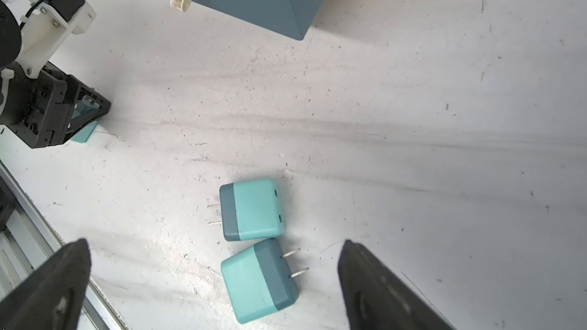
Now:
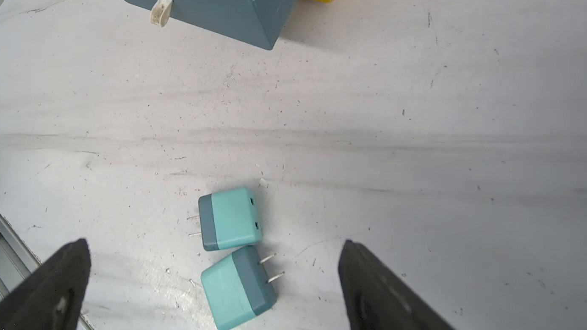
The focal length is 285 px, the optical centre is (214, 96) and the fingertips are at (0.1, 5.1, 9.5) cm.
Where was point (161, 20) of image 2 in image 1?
[183, 5]
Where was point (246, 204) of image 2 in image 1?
[270, 196]
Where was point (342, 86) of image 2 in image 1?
[378, 76]
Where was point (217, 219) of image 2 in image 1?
[239, 210]
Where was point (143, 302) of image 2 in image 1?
[161, 285]
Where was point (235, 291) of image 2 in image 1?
[256, 284]
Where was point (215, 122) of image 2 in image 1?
[238, 108]
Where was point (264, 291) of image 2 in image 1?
[287, 286]
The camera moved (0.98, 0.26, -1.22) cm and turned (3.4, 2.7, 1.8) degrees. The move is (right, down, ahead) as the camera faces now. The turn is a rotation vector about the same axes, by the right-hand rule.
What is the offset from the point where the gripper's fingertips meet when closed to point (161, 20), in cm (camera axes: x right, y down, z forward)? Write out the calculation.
In image 1: (183, 5)
Lens distortion: small
With the camera's turn undone = (183, 5) rotated by (-3.4, -2.7, -1.8) degrees = (167, 24)
Parallax in x = 167 - 161 = 6 px, too small to triangulate
Depth ≈ 23.5 cm
Right of the camera ≈ -4.4 cm
Down from the camera ≈ -5.9 cm
Offset = (right, down, depth) - fingertips = (-4.4, -5.9, 23.5) - (0.1, 5.1, 9.5) = (-4.5, -11.0, 14.0) cm
Would the fingertips close on that exact spot? no
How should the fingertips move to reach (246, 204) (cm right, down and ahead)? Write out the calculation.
In image 1: (270, 196)
Lens distortion: small
With the camera's turn undone = (270, 196) rotated by (-3.4, -2.7, -1.8) degrees = (261, 213)
Parallax in x = 261 - 246 = 15 px
Pixels from centre = 261 - 214 = 47 px
Depth = (focal length · move right - pixels from centre · move ahead) / parallax = (285 · 0.98 - 47 · (-1.22)) / 15 = (279.3 - (-57.34)) / 15 = 336.64 / 15 = 22.4 cm
Right of the camera ≈ 2.5 cm
Down from the camera ≈ 8.0 cm
Offset = (right, down, depth) - fingertips = (2.5, 8.0, 22.4) - (0.1, 5.1, 9.5) = (2.4, 2.9, 12.9) cm
Would the fingertips close on that exact spot? no
